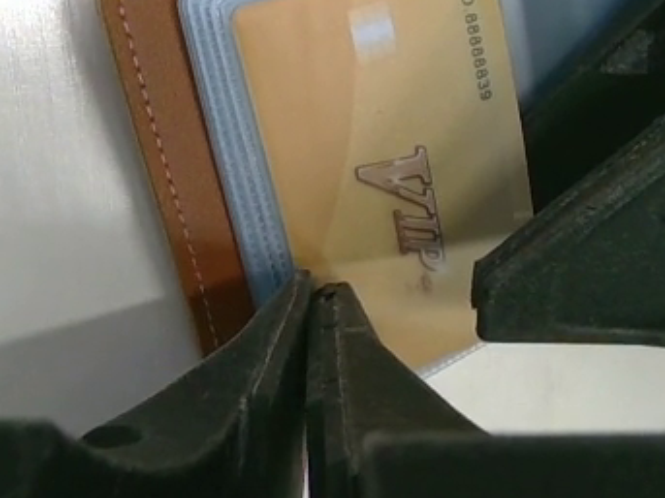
**Does a leftward translation of the gripper move it toward the gold card?**
no

**Should a helper move the card holder near (x=142, y=16) left or right, as seen here, to put it in line with the gripper?**
right

